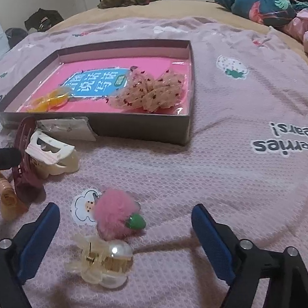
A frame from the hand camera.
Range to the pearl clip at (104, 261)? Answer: ~10.6 centimetres
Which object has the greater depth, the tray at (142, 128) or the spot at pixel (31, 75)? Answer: the spot at pixel (31, 75)
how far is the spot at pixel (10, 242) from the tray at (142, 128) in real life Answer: ~15.7 centimetres
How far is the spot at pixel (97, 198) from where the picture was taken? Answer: ~15.8 centimetres
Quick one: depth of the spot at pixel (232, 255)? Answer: ~6.9 centimetres
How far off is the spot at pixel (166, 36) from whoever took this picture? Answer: ~39.8 centimetres
